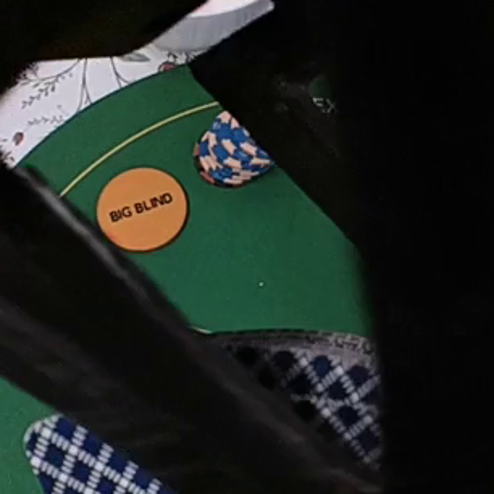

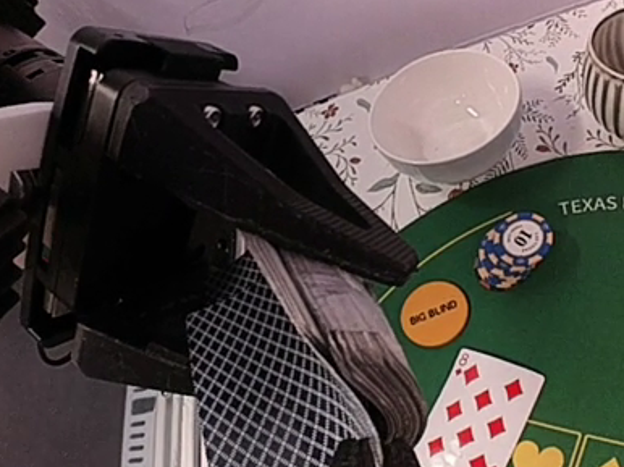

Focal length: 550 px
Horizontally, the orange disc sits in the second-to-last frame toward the left.
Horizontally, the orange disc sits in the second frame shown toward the right.
